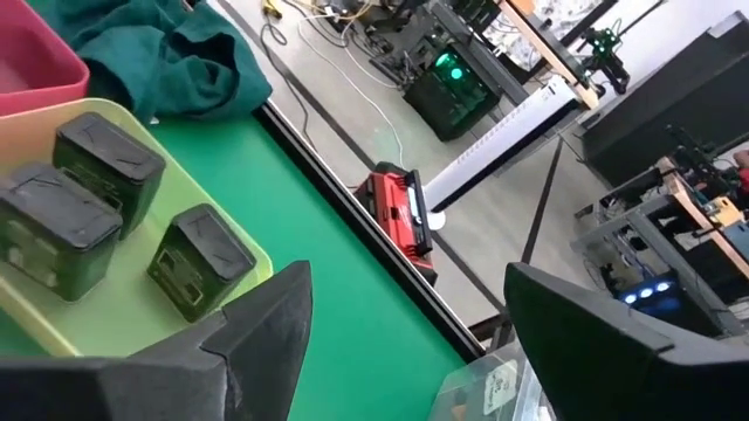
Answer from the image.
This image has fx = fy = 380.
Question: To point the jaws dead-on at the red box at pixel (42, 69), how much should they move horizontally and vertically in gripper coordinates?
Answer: 27.8 centimeters left / 5.7 centimeters up.

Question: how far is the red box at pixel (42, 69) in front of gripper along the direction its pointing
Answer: 22.3 centimeters.

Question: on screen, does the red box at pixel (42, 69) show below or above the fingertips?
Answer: Above.

